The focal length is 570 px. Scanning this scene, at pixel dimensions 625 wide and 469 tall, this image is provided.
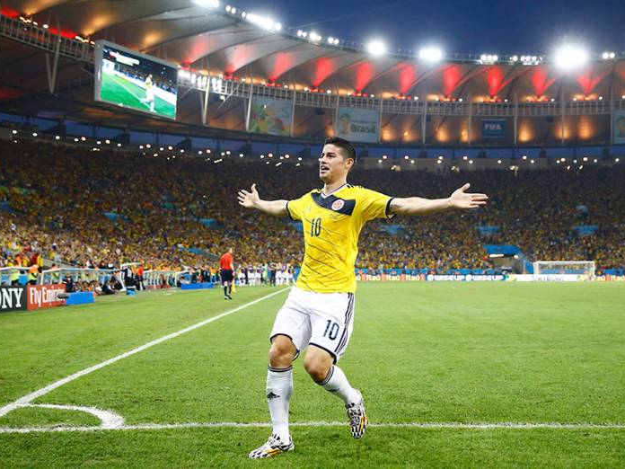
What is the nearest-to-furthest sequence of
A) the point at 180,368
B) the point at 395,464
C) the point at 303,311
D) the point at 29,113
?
1. the point at 395,464
2. the point at 303,311
3. the point at 180,368
4. the point at 29,113

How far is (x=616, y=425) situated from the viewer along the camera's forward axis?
449 cm

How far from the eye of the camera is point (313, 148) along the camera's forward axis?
218ft

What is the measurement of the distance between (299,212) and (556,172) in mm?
64035

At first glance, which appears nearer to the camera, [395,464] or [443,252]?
[395,464]

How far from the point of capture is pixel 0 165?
43.0 m

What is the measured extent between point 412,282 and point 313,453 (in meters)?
38.1

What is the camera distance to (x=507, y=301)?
1982 cm

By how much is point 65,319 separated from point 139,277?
55.2 ft

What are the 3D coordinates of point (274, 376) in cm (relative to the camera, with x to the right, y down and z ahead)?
(-28, 104, 425)

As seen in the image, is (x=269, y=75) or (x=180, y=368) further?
(x=269, y=75)

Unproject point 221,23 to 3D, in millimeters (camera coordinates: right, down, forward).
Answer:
(-6624, -15414, 42592)

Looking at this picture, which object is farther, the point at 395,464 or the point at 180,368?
the point at 180,368

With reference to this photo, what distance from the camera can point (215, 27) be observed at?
42.9 m

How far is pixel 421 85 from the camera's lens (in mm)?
60656

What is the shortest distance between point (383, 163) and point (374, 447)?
63.6m

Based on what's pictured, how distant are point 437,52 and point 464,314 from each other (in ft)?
144

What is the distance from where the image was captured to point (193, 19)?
41340mm

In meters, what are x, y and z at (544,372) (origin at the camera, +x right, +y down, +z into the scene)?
(2.82, 1.68, 6.79)

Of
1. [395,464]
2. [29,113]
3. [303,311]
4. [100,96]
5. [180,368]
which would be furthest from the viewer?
[29,113]

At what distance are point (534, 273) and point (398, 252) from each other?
12.2m

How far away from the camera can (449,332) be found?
1098 cm

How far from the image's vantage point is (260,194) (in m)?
55.3
